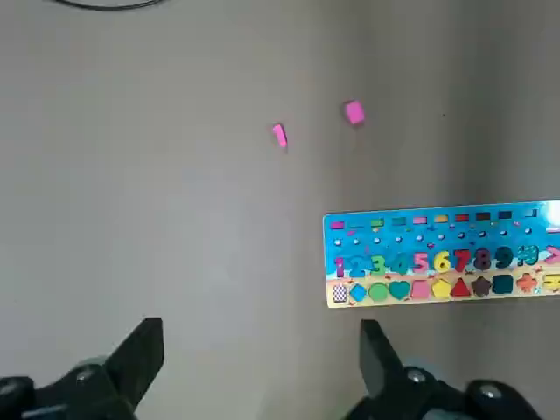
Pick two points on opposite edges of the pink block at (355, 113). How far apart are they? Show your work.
Physical span ≈ 3.8 cm
Endpoints: (351, 101), (358, 122)
Span in pixels = sqrt((358 - 351)^2 + (122 - 101)^2) = 22 px
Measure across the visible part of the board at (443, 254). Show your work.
Physical span ≈ 17.7 cm
Endpoints: (440, 207), (446, 301)
Span in pixels = sqrt((446 - 440)^2 + (301 - 207)^2) = 94 px
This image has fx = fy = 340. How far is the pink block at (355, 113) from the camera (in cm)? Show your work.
Depth = focal length * physical span / span in pixels = 340 * 3.8 / 22 = 58.7 cm
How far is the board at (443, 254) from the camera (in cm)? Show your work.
Depth = focal length * physical span / span in pixels = 340 * 17.7 / 94 = 64.0 cm
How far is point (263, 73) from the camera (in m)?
0.572
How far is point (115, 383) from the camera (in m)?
0.106
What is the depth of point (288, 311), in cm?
64.1
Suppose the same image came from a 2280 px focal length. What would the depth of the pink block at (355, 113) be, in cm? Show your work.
Depth = focal length * physical span / span in pixels = 2280 * 3.8 / 22 = 393.8 cm
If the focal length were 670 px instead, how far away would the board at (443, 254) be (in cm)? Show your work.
Depth = focal length * physical span / span in pixels = 670 * 17.7 / 94 = 126.2 cm
